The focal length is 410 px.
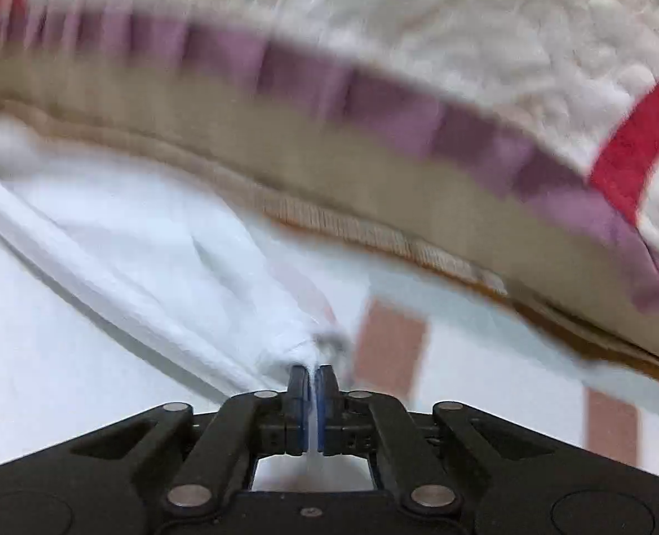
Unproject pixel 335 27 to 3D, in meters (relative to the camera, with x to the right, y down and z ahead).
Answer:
(0.004, -0.130, 0.196)

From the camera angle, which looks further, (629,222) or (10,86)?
(10,86)

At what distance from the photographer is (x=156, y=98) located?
27.3 cm

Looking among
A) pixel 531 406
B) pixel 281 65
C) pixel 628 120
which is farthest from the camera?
pixel 531 406

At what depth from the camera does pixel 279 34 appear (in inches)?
8.24

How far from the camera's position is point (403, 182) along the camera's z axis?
0.25 m

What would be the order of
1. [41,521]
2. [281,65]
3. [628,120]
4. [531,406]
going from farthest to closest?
[531,406] → [281,65] → [628,120] → [41,521]

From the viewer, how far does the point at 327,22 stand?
196mm

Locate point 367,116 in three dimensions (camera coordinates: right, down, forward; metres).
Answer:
(0.022, -0.087, 0.226)

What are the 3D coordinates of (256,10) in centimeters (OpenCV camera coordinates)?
(-4.1, -14.8, 20.3)

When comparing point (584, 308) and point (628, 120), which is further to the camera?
point (584, 308)

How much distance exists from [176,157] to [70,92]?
0.13 metres

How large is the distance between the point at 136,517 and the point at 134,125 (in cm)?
32.6

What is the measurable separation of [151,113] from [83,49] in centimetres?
9.0

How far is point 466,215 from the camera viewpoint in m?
0.25

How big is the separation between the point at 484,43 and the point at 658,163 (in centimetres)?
11.4

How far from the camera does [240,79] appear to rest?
23.7 centimetres

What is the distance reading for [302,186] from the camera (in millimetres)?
286

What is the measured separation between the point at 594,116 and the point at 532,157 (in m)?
0.04

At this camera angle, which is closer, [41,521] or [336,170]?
[41,521]

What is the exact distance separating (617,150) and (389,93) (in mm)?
130

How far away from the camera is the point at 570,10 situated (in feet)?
0.47

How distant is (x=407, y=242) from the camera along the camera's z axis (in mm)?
287
